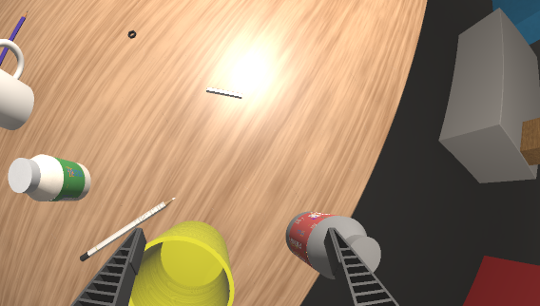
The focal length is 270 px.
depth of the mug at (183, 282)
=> Approx. 10.1 in
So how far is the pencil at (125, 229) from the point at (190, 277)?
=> Approx. 3.4 in
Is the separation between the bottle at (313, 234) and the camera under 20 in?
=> Yes
